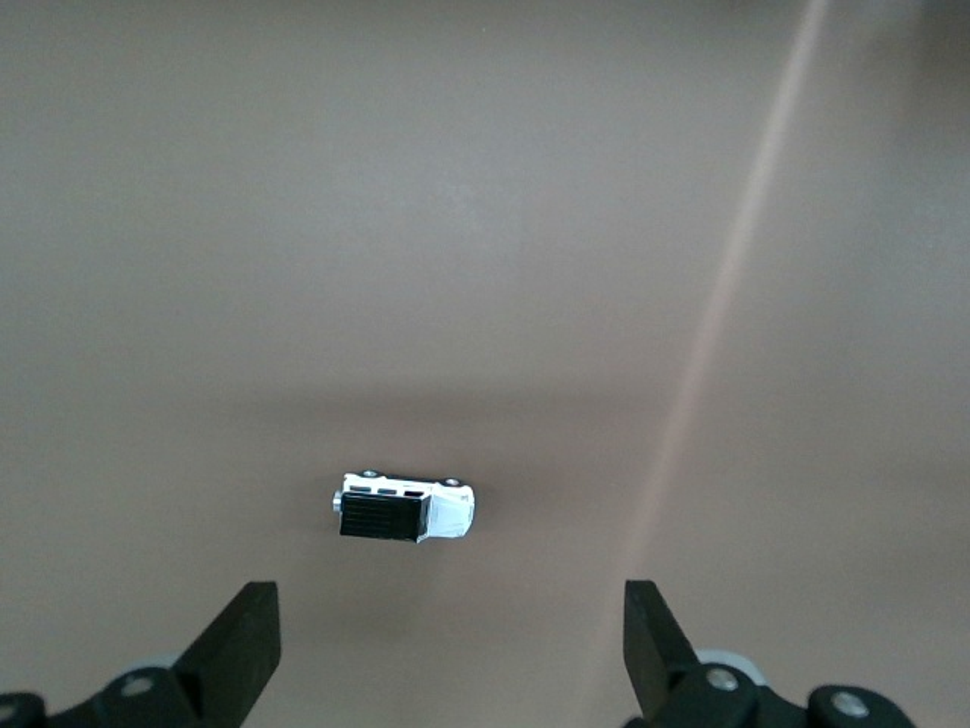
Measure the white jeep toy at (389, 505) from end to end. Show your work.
Physical size ≈ 13.3 cm
Endpoints: (333, 500), (474, 514)
Apparent size = √((474 − 333)² + (514 − 500)²) = 142 px
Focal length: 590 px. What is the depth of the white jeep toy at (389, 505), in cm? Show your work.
Depth = focal length × physical size ÷ apparent size = 590 × 13.3 ÷ 142 = 55.3 cm
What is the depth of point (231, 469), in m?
0.569
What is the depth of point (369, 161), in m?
0.535
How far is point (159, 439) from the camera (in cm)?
55.9
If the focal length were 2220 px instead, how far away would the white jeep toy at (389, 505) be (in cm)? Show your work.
Depth = focal length × physical size ÷ apparent size = 2220 × 13.3 ÷ 142 = 207.9 cm
